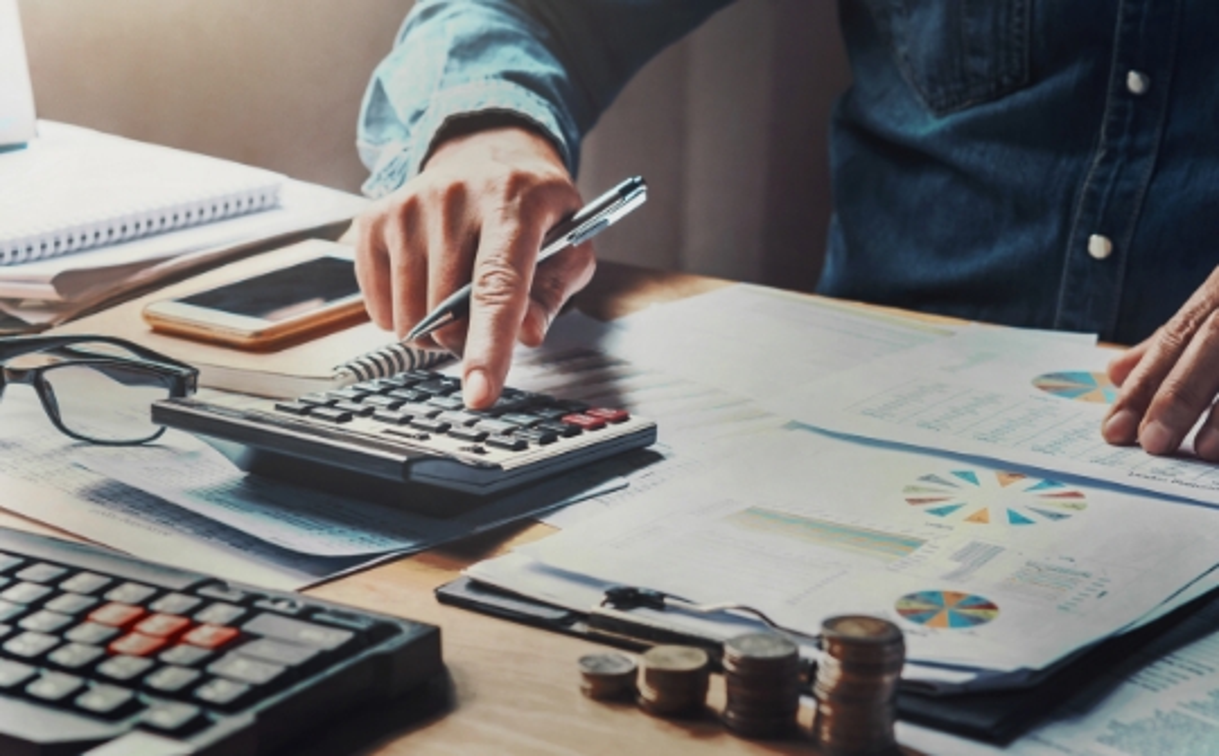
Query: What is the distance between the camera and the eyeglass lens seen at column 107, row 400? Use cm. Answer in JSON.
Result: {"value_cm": 92.7}
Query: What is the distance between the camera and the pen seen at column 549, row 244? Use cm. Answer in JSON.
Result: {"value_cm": 97.2}
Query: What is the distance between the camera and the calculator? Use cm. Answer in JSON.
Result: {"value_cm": 81.3}
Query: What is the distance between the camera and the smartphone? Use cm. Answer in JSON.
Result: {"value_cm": 100.1}
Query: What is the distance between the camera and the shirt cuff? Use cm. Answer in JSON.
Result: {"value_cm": 107.8}
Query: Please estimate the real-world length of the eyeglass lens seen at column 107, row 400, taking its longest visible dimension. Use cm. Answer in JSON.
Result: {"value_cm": 5.0}
